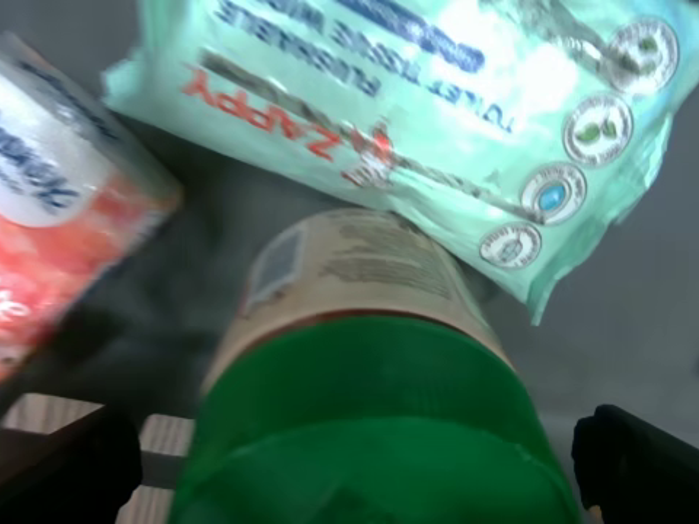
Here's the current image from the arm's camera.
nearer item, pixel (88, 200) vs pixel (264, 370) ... pixel (264, 370)
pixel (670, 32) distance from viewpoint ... 8.4 centimeters
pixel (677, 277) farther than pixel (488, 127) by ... 5.2 centimeters
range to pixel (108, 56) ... 12.3 centimeters
